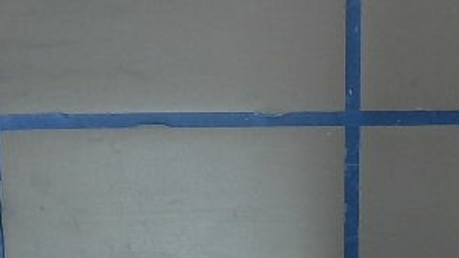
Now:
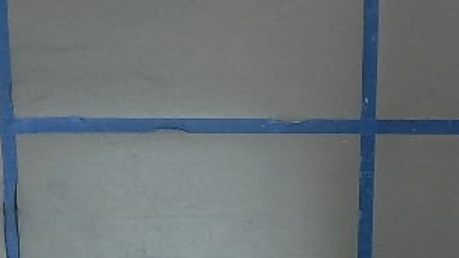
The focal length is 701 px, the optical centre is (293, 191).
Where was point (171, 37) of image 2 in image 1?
[153, 31]
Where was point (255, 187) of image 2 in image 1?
[239, 181]
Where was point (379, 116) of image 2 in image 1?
[363, 107]
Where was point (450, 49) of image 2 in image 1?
[434, 39]
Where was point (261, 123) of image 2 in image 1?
[244, 117]
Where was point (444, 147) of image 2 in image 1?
[429, 138]
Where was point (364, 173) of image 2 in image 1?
[349, 166]
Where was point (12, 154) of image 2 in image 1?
out of view
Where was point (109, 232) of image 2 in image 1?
[94, 229]
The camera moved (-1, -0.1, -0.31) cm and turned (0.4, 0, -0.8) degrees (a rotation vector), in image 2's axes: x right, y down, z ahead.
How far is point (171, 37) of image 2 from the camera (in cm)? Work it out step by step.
In image 1: (153, 31)
Lens distortion: small
Corrected for the turn = (153, 31) rotated by (-0.4, 0, 0.8) degrees = (155, 34)
Disparity in x = 155 − 171 = -16 px
Pixels from centre = 155 − 293 = -138 px
Depth = (focal length × move right − pixels from centre × move ahead) / disparity = (701 × (-1) − (-138) × (-0.31)) / (-16) = (-701 − 42.78) / (-16) = -743.78 / (-16) = 46.5 cm
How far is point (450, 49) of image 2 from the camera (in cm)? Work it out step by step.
In image 1: (434, 39)
Lens distortion: small
Corrected for the turn = (434, 39) rotated by (-0.4, 0, 0.8) degrees = (436, 46)
Disparity in x = 436 − 450 = -14 px
Pixels from centre = 436 − 293 = 143 px
Depth = (focal length × move right − pixels from centre × move ahead) / disparity = (701 × (-1) − 143 × (-0.31)) / (-14) = (-701 − (-44.33)) / (-14) = -656.67 / (-14) = 46.9 cm
